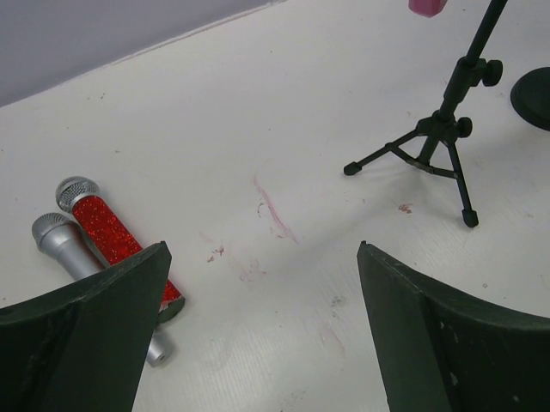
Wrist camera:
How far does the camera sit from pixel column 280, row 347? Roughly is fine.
About 0.35 meters from the camera.
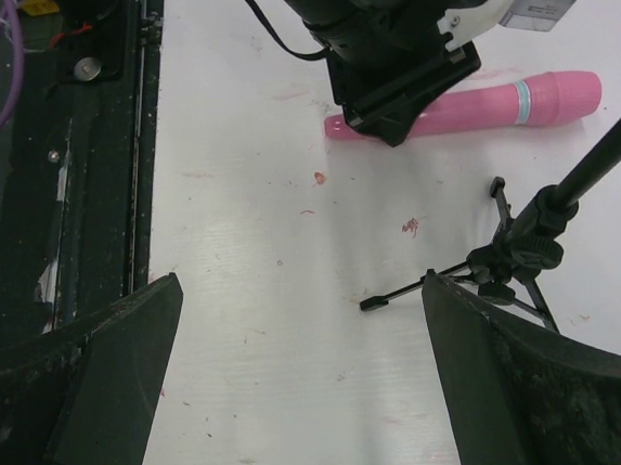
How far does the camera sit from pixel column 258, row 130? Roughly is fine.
About 0.41 meters from the camera.
